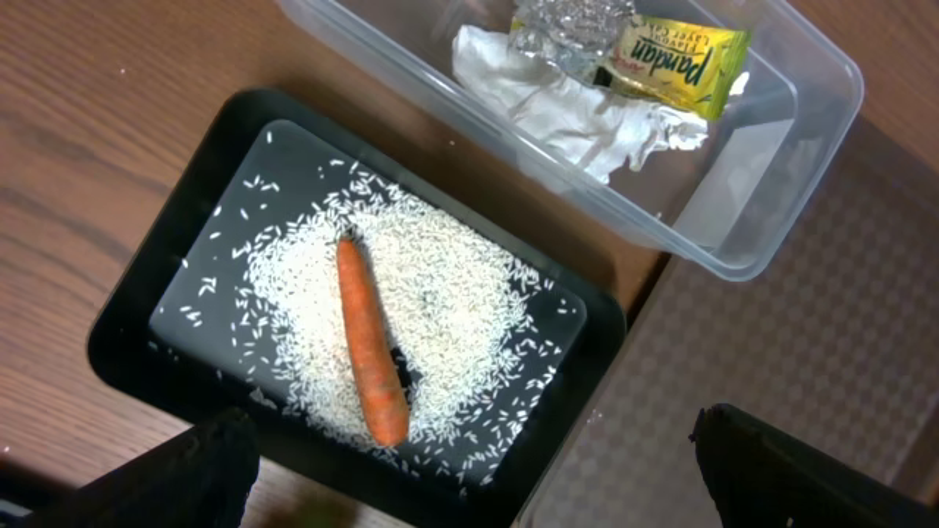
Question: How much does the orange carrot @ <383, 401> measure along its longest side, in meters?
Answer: My estimate is 0.132 m.

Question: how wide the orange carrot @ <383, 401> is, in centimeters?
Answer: Somewhere near 2.2 cm.

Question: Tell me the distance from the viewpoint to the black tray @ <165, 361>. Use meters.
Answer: That's 0.294 m.

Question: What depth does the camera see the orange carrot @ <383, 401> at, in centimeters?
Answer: The orange carrot @ <383, 401> sits about 29.2 cm away.

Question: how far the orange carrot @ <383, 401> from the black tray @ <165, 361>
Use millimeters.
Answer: Roughly 139 mm.

